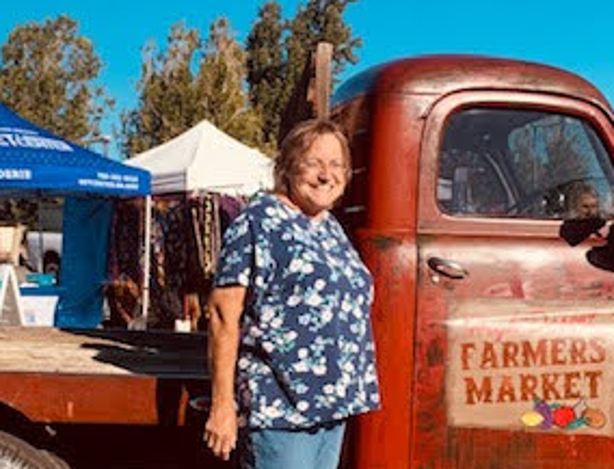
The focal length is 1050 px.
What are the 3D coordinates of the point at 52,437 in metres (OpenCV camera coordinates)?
(-0.96, 0.77, 3.93)

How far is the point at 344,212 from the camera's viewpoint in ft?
12.9

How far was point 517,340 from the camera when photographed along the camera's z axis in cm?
369

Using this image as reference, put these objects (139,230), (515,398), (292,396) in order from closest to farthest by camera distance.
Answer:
(292,396), (515,398), (139,230)

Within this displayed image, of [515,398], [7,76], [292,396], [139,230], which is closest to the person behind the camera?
[292,396]

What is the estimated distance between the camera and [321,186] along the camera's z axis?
325 centimetres

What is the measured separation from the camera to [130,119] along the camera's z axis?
1427 inches

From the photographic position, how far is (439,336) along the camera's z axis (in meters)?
3.66

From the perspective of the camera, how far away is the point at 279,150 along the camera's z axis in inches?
132

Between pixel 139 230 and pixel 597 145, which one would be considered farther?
pixel 139 230

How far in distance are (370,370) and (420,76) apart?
3.96 ft

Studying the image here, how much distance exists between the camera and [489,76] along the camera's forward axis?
3941mm

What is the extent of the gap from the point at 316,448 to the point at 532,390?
91 centimetres

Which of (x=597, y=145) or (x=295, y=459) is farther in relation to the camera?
(x=597, y=145)

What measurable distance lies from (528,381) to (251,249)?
1196 mm

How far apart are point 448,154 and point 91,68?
35249 mm

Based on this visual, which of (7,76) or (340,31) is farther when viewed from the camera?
(340,31)

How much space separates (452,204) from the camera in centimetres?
382

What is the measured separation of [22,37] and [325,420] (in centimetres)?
3589

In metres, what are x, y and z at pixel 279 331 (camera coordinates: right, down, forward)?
(-0.08, 0.29, 3.14)

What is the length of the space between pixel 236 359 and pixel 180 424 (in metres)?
0.57

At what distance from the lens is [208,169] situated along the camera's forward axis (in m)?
15.6

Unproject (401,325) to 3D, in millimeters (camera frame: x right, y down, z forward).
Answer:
(331, 319, 3656)
